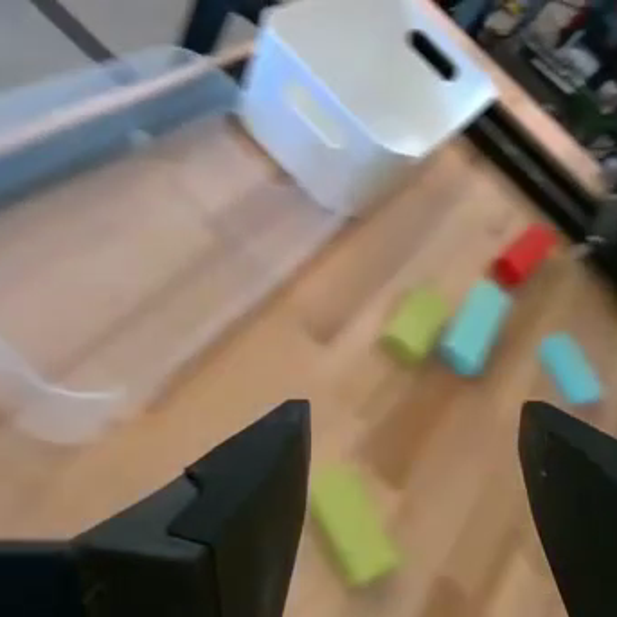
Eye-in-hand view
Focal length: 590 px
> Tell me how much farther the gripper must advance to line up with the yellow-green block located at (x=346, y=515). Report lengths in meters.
0.161 meters
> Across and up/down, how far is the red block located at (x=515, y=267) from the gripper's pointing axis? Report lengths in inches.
Right: 4.4 inches; down: 2.6 inches
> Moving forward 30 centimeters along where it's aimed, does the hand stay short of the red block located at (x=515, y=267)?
Yes
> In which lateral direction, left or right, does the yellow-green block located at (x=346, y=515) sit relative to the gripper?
Left
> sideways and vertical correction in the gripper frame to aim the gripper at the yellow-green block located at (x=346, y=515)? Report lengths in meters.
Left: 0.025 meters; down: 0.144 meters
